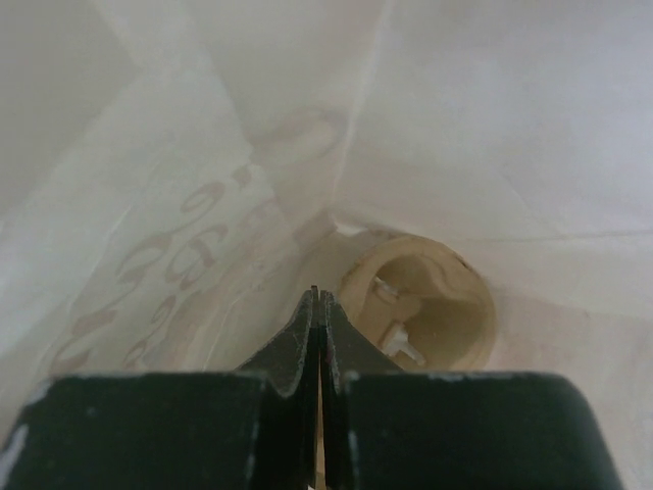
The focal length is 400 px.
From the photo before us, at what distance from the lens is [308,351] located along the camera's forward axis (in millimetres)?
93

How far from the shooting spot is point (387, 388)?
0.033 metres

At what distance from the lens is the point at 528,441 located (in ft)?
0.099

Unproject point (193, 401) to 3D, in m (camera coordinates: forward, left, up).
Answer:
(0.032, 0.011, -0.013)

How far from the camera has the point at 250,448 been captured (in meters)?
0.032

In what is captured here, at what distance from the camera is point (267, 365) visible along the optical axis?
8.1cm

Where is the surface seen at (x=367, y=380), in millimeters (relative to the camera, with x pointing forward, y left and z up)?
(34, -4, -11)

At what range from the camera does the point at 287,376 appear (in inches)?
2.94

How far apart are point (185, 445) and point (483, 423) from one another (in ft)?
0.076

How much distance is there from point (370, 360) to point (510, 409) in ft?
0.175

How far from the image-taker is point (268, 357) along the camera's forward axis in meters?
0.086

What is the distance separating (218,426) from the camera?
0.031 m

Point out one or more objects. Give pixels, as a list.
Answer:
- lidless tan cup [420, 306]
